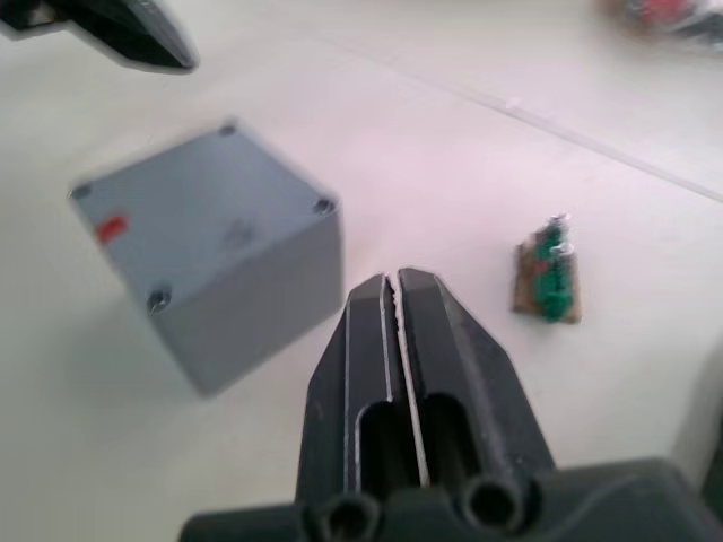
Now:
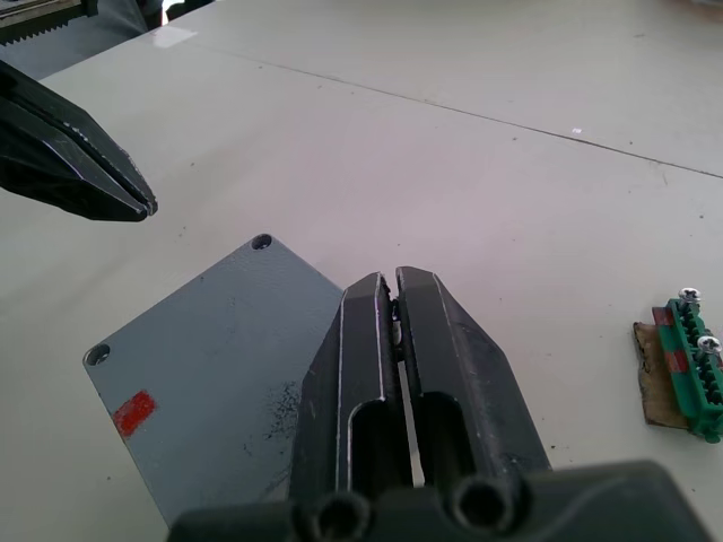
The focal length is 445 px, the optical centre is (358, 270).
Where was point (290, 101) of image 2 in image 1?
[265, 47]
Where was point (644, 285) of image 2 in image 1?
[533, 222]
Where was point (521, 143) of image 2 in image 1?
[460, 109]
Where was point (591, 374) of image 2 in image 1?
[478, 276]
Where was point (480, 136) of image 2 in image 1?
[428, 99]
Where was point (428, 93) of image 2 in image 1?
[390, 59]
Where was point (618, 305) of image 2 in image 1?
[510, 233]
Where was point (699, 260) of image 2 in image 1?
[579, 211]
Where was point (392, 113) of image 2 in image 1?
[355, 70]
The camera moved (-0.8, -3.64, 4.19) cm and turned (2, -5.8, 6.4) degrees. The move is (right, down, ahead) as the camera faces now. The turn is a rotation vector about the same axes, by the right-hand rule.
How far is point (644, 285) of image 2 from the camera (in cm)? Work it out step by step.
Same point in image 1: (533, 222)
Lens distortion: small
With the camera's turn undone = (533, 222) rotated by (-2, 5.8, -6.4) degrees = (580, 213)
Shift in y = 213 - 285 = -72 px
Pixels from centre = 213 - 270 = -57 px
Depth = (focal length * move down - pixels from centre * move ahead) / shift = (445 * (-3.64) - (-57) * 4.19) / (-72) = (-1619.8 - (-238.83)) / (-72) = -1380.97 / (-72) = 19.2 cm
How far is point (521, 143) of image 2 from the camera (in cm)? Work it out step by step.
Same point in image 1: (460, 109)
Lens distortion: small
With the camera's turn undone = (460, 109) rotated by (-2, 5.8, -6.4) degrees = (489, 109)
Shift in y = 109 - 143 = -34 px
Pixels from centre = 109 - 270 = -161 px
Depth = (focal length * move down - pixels from centre * move ahead) / shift = (445 * (-3.64) - (-161) * 4.19) / (-34) = (-1619.8 - (-674.59)) / (-34) = -945.21 / (-34) = 27.8 cm
